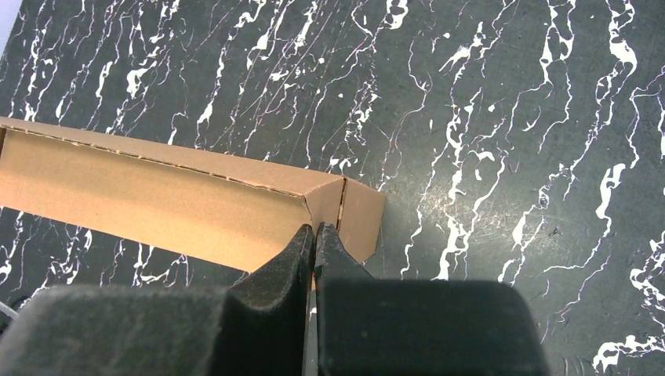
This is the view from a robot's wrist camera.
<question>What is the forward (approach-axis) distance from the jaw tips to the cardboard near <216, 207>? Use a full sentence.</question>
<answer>Along the gripper's pointing direction, the cardboard near <216, 207> lies ahead of the fingertips by 3.6 centimetres.</answer>
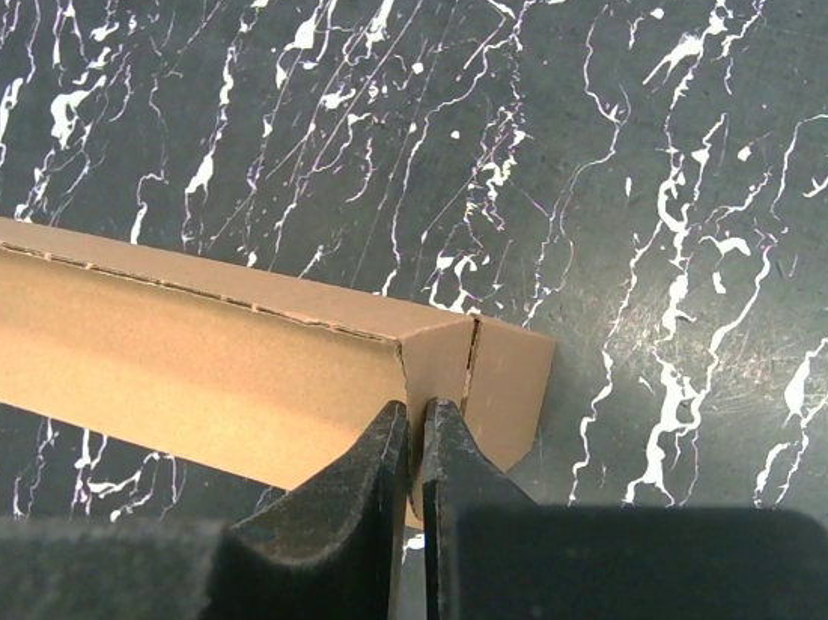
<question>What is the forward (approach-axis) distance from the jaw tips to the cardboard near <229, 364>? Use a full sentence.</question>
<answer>Along the gripper's pointing direction, the cardboard near <229, 364> lies ahead of the fingertips by 3.8 centimetres.</answer>
